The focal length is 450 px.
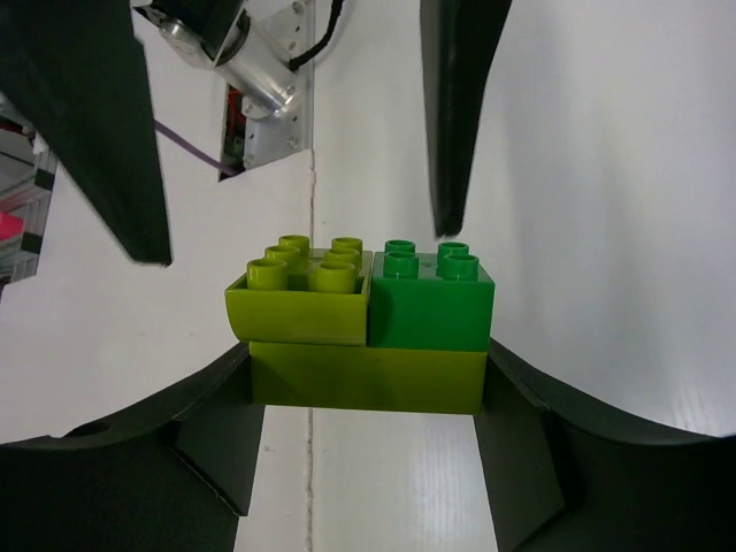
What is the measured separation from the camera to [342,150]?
44.2cm

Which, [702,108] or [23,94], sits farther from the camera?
[702,108]

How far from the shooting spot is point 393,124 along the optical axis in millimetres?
418

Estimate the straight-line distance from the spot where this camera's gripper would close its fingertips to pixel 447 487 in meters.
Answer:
0.215

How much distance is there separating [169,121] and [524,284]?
51.5 centimetres

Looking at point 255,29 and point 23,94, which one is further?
point 255,29

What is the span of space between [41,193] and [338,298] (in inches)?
32.07

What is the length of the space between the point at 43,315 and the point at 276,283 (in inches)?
27.40

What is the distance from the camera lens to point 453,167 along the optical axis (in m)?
0.103

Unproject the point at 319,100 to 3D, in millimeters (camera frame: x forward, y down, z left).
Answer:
(475, -191, 60)

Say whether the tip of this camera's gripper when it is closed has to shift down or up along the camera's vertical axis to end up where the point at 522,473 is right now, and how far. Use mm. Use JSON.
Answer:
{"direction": "down", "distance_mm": 19}

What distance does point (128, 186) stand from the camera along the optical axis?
10.8cm

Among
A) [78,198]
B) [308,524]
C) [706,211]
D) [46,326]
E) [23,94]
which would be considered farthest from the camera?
[78,198]

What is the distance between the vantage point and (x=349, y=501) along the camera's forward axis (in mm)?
350

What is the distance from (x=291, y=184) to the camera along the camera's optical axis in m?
0.457

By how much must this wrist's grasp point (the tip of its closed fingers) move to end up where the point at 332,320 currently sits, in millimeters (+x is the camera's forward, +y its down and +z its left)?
(-45, -13, 7)

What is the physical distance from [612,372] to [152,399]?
0.276 metres

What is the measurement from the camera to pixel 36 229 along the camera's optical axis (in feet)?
2.282

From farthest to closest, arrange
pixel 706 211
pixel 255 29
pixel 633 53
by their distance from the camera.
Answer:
pixel 255 29, pixel 633 53, pixel 706 211

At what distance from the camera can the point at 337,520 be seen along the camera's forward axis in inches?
13.79

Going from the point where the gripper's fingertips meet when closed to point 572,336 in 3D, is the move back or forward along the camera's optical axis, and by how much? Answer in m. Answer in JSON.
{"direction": "forward", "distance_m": 0.153}

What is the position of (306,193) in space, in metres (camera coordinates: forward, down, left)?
(0.445, -0.086, 0.069)

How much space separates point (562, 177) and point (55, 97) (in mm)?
316

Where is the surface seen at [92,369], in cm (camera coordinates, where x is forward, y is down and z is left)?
(54.5, 10.7, 34.5)

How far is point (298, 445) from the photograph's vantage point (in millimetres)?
380

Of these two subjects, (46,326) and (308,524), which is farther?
(46,326)

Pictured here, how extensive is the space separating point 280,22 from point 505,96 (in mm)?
304
